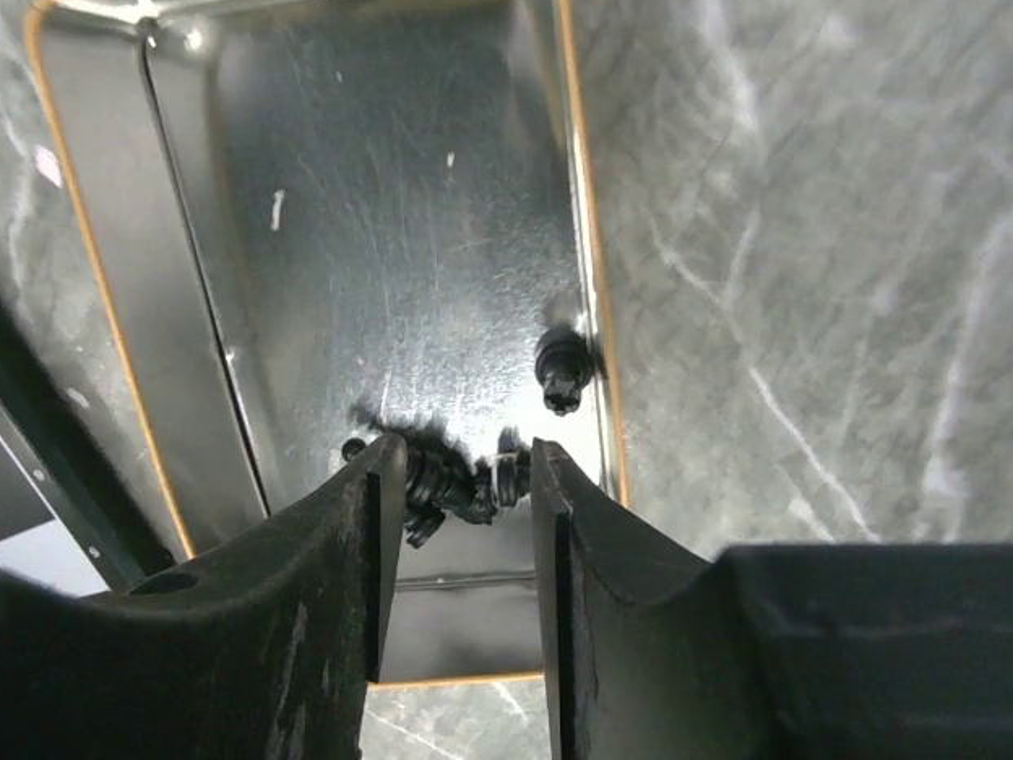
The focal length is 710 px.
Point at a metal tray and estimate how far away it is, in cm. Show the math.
Location: (322, 130)
Edge pixels: (99, 274), (591, 215)
Span in pixels = √((591 − 99)² + (274 − 215)²) = 496 px
True span ≈ 12.8 cm
Depth = focal length × true span ÷ span in pixels = 710 × 12.8 ÷ 496 = 18.3 cm
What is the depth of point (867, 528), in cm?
23.2
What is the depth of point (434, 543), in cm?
24.1
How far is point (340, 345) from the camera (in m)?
0.22
